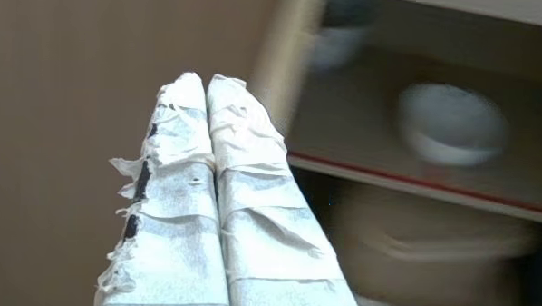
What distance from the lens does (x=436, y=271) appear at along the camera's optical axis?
91.5 cm

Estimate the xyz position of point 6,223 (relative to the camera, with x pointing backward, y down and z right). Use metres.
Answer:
(-0.763, 0.099, -0.365)

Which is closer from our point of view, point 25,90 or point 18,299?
point 25,90

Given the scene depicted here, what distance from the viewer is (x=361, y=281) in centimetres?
93.1

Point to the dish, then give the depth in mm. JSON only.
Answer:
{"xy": [451, 123], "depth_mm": 845}

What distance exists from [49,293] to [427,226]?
590 mm

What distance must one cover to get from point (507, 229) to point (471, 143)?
0.16 meters

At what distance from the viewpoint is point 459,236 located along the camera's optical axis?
87.9cm

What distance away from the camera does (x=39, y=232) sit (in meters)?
0.77

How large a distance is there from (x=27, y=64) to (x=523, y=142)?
68.3 cm

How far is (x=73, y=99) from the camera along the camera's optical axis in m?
0.56

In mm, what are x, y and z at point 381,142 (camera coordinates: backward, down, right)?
(-840, -16, 143)

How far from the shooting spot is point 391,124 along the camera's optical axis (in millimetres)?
870

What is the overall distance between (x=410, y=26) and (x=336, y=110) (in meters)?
0.20

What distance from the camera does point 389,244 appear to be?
0.86 metres

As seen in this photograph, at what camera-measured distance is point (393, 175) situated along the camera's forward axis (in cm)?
80.5

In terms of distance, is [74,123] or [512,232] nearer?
[74,123]
